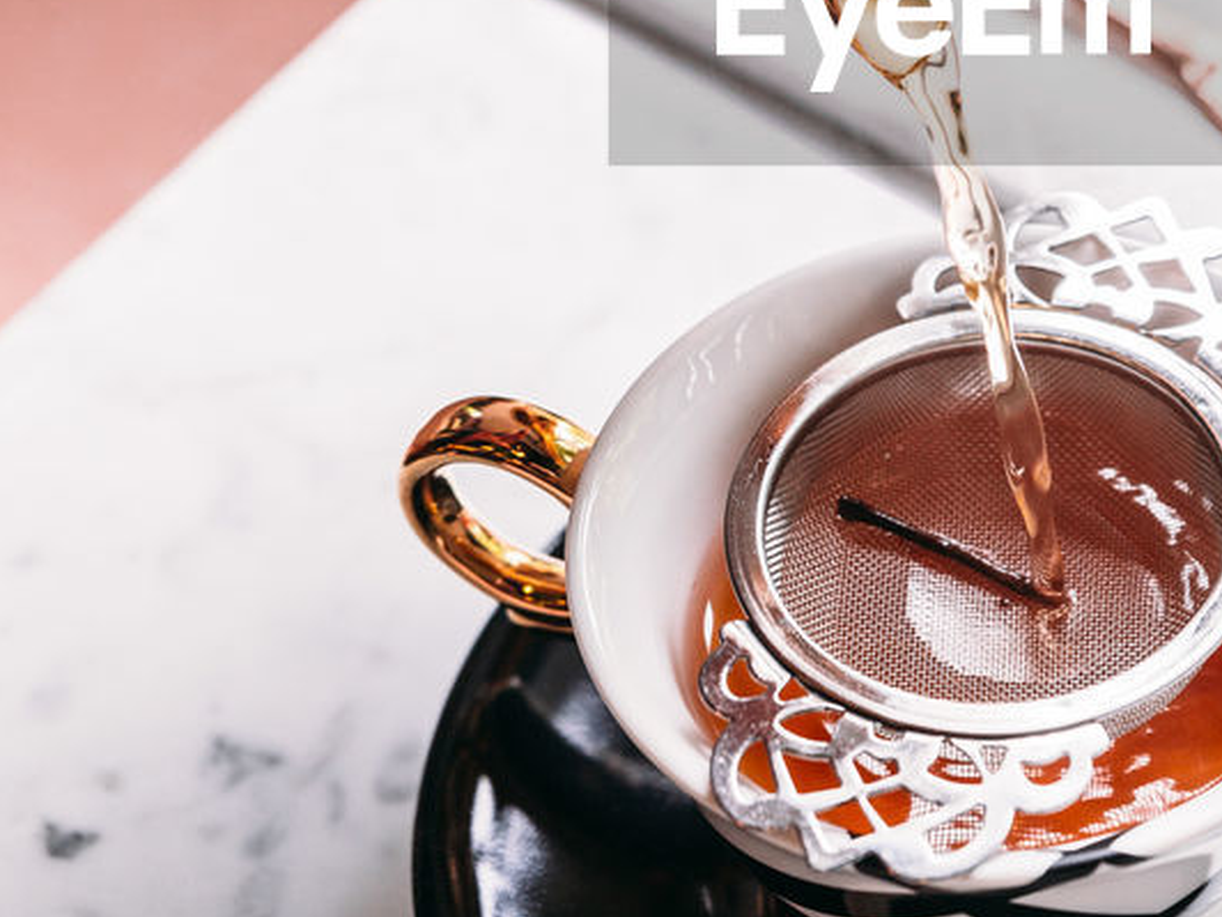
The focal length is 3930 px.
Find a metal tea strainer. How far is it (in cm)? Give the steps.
Pixel: (938, 550)
Edge pixels: (772, 833), (1220, 240)
Size in the image = sqrt((1220 - 772)^2 + (833 - 240)^2) = 743 px
Real size: about 10.1 cm
Distance = focal length * real size / size in the image = 3930 * 10.1 / 743 = 53.4 cm
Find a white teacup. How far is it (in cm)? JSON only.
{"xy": [676, 538], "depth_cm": 53.3}
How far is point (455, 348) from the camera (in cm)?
62.9
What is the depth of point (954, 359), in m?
0.549
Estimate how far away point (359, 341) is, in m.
0.631
